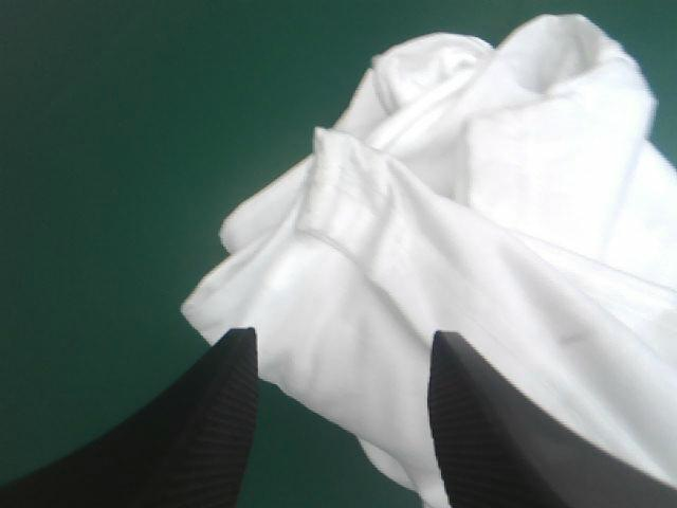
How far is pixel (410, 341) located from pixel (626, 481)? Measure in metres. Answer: 0.149 m
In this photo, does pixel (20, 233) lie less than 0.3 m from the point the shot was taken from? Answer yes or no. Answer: No
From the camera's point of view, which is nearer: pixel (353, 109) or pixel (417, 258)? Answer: Pixel (417, 258)
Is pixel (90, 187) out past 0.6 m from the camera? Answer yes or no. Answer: No
